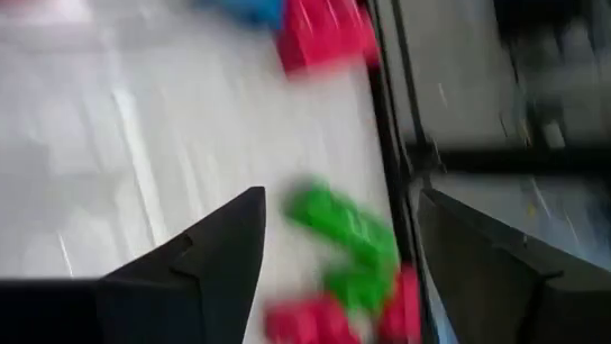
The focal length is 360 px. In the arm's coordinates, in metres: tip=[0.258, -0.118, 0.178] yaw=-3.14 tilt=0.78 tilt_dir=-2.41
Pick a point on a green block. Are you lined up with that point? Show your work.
Green block: pixel (339, 225)
Going straight down, the gripper lands at: (169, 191)
Offset right in the picture: about 0.142 m
Offset up in the picture: about -0.029 m
Picture right, in the arm's axes = (cos(yaw), sin(yaw)) = (cos(-3.14), sin(-3.14)) = (-1.000, -0.002)
Picture up, in the arm's axes = (-sin(yaw), cos(yaw)) = (0.002, -1.000)
Move = offset right * picture right + offset up * picture up = 0.142 * (-1.000, -0.002) + (-0.029) * (0.002, -1.000) = (-0.142, 0.029) m
Goal = tip + move = (0.258, -0.118) + (-0.142, 0.029) = (0.116, -0.089) m
Length of the move = sqrt((-0.142)^2 + 0.029^2) = 0.145 m
Lined up (within 0.02 m)? 0.145 >= 0.02, so no
